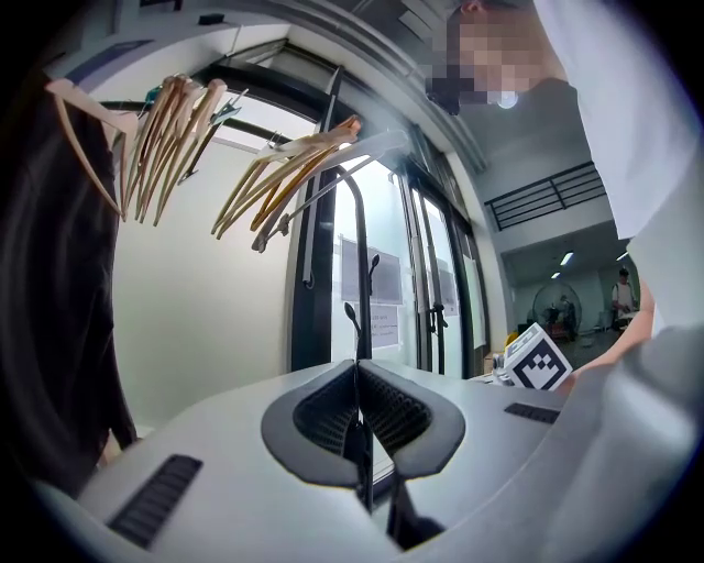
* **the pole at (361,276) depth estimate (cm):** 39.0
* **the spot at pixel (452,203) camera depth (cm):** 184.1
* **the spot at pixel (414,371) z-depth (cm):** 8.5
